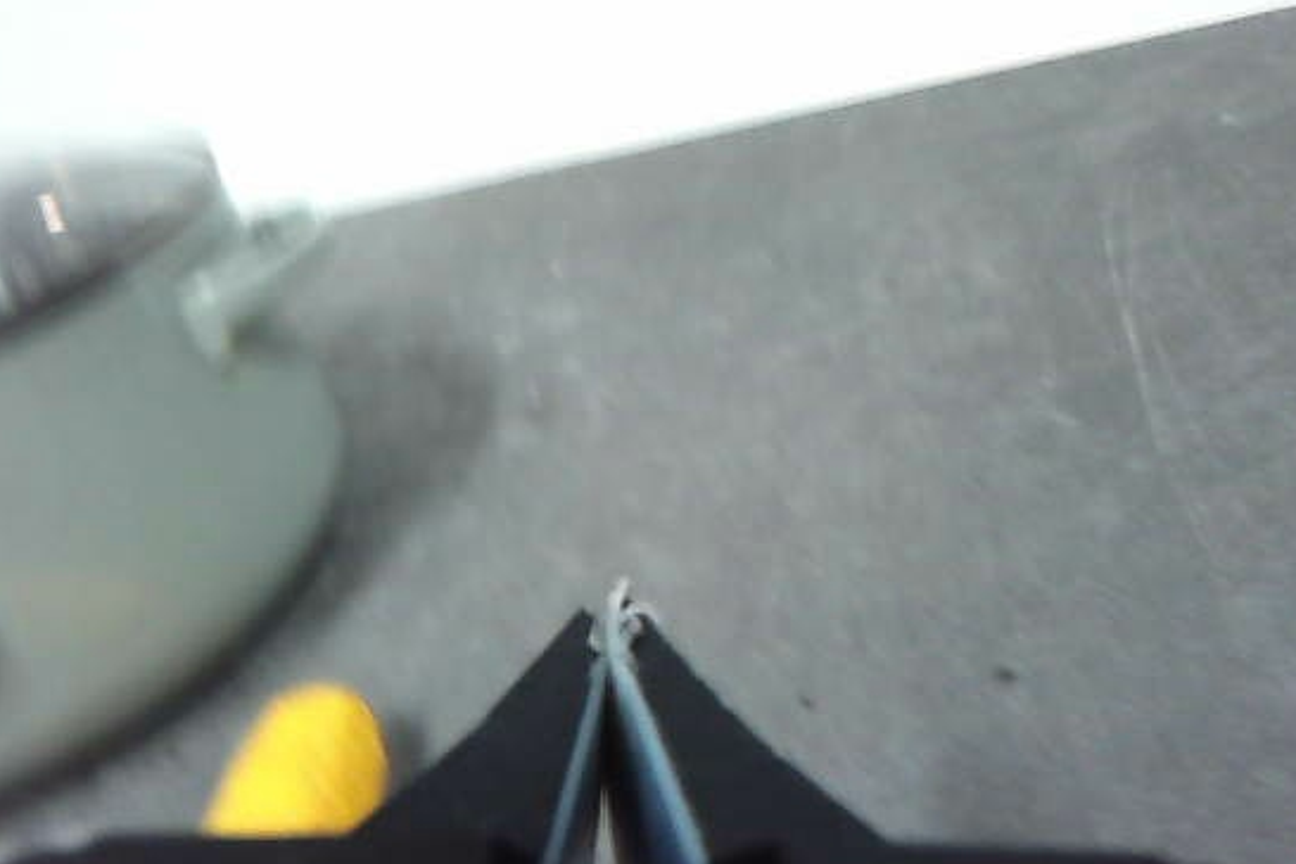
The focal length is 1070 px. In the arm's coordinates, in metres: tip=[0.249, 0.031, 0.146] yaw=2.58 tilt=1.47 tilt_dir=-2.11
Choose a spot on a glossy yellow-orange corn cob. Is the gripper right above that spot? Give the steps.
Glossy yellow-orange corn cob: pixel (297, 763)
Going straight down, the gripper lands: below the picture
Error right in the picture ~ -0.106 m
Error up in the picture ~ 0.097 m
Picture right, in the arm's axes = (cos(yaw), sin(yaw)) = (cos(2.58), sin(2.58)) = (-0.846, 0.533)
Picture up, in the arm's axes = (-sin(yaw), cos(yaw)) = (-0.533, -0.846)
Move = error right * picture right + error up * picture up = -0.106 * (-0.846, 0.533) + 0.097 * (-0.533, -0.846) = (0.038, -0.139) m
Target = tip + move = (0.249, 0.031) + (0.038, -0.139) = (0.287, -0.108) m
Distance to move = sqrt(0.038**2 + (-0.139)**2) = 0.144 m
Lined up (within 0.02 m)? 0.144 >= 0.02, so no
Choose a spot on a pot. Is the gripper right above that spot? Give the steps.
Pot: pixel (81, 478)
Going straight down, the gripper lands: below the picture
Error right in the picture ~ -0.160 m
Error up in the picture ~ 0.153 m
Picture right, in the arm's axes = (cos(yaw), sin(yaw)) = (cos(2.58), sin(2.58)) = (-0.846, 0.533)
Picture up, in the arm's axes = (-sin(yaw), cos(yaw)) = (-0.533, -0.846)
Move = error right * picture right + error up * picture up = -0.160 * (-0.846, 0.533) + 0.153 * (-0.533, -0.846) = (0.054, -0.215) m
Target = tip + move = (0.249, 0.031) + (0.054, -0.215) = (0.303, -0.184) m
Distance to move = sqrt(0.054**2 + (-0.215)**2) = 0.222 m
Lined up (within 0.02 m)? 0.222 >= 0.02, so no
